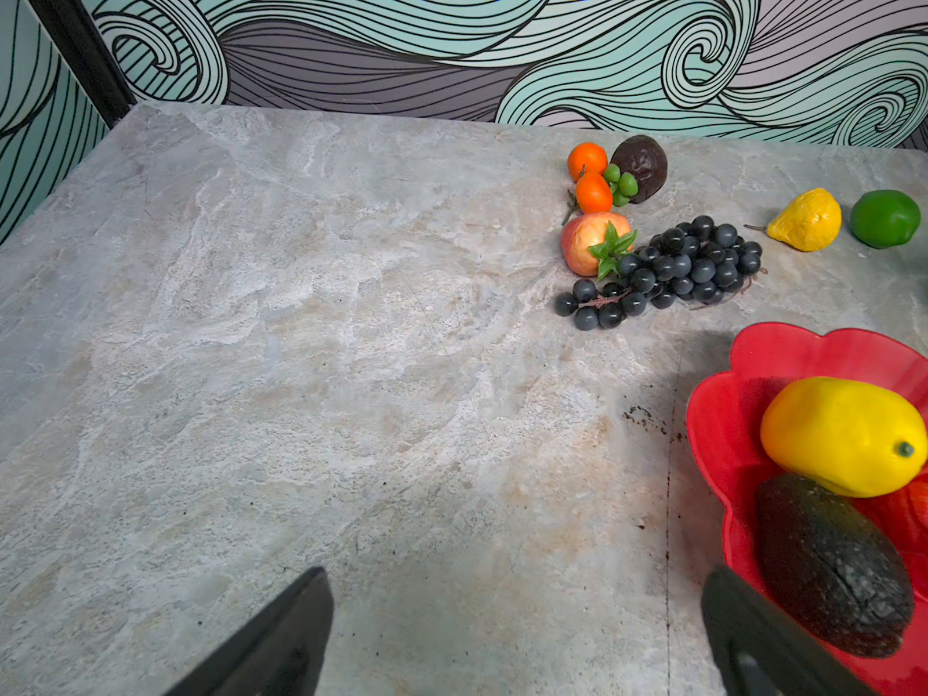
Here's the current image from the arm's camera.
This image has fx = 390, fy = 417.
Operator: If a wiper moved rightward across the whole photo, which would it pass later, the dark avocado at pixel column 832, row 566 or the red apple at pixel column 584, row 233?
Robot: the dark avocado
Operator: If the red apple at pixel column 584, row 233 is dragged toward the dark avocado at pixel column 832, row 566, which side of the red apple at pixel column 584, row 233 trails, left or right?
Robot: left
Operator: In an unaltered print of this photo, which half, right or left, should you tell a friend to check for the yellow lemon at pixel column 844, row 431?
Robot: right
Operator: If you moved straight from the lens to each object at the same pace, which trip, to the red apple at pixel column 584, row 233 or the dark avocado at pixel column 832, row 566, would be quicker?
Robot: the dark avocado
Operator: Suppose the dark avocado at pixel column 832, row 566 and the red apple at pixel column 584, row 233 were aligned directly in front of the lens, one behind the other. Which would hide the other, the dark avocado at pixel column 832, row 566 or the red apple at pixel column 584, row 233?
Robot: the dark avocado
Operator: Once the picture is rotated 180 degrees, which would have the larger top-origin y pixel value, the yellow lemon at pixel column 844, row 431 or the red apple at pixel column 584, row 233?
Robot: the red apple
